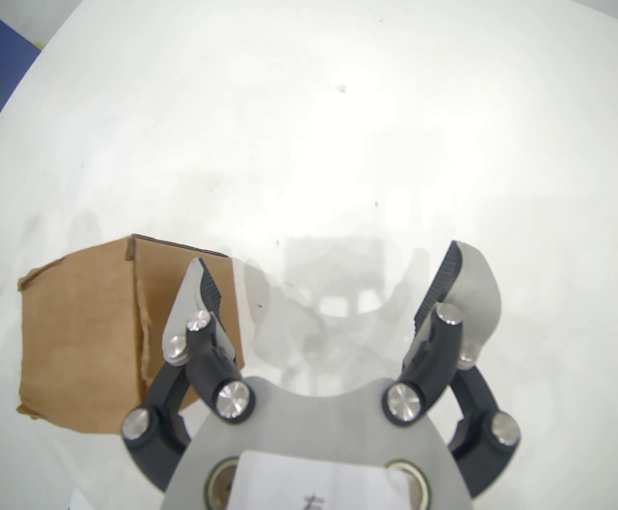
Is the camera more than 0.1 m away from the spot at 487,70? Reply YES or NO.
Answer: YES.
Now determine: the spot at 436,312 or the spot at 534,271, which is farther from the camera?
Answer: The spot at 534,271.
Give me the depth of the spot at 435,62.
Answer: 0.184 m.
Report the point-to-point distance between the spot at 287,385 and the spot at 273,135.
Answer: 0.193 m.
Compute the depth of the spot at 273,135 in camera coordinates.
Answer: 0.196 m.
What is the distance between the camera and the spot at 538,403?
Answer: 0.128 m.
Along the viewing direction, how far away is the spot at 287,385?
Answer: 0.154 m.
